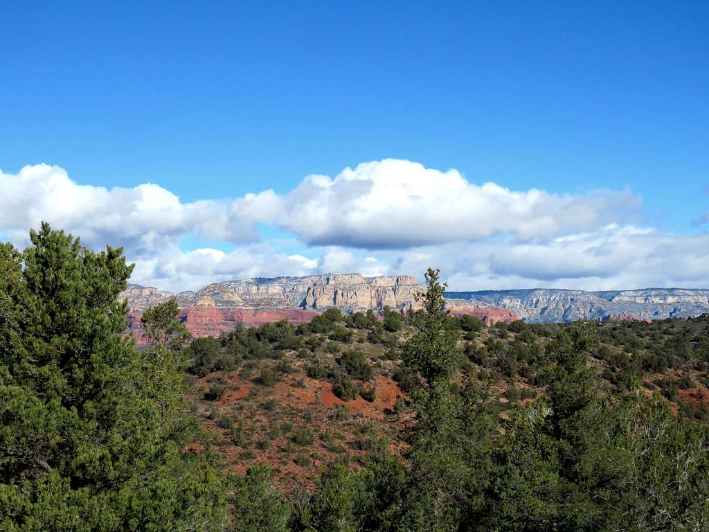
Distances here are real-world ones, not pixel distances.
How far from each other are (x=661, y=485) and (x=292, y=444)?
23929 millimetres

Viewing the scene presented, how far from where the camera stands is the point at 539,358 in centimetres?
5875

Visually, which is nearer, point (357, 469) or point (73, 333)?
point (73, 333)

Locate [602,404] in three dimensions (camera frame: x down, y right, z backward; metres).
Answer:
(7.36, 13.18, -29.30)

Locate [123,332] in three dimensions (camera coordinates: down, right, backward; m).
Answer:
(2.23, -7.70, -18.34)

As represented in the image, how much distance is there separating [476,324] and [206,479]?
55111mm

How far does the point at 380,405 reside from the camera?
48.2 metres

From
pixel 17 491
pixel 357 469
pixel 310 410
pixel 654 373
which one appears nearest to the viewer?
pixel 17 491

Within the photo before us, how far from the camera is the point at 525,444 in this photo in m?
26.1

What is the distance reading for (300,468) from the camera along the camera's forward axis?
3616 cm

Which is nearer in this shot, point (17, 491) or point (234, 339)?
point (17, 491)

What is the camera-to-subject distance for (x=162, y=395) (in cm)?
2333

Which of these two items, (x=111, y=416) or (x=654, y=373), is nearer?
(x=111, y=416)

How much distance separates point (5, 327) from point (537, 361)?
172 feet

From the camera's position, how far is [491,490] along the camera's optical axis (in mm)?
25359

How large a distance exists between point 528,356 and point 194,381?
35.7 m

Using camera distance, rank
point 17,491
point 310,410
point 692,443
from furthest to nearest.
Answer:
1. point 310,410
2. point 692,443
3. point 17,491

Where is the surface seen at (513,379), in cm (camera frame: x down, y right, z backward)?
(1175, 1649, -5709)

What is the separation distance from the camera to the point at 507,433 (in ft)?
93.0

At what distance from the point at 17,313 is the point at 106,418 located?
13.4 feet

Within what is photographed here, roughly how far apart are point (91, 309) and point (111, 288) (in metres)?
1.17

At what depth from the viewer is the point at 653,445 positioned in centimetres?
2691

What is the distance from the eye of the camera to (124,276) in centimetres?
1853
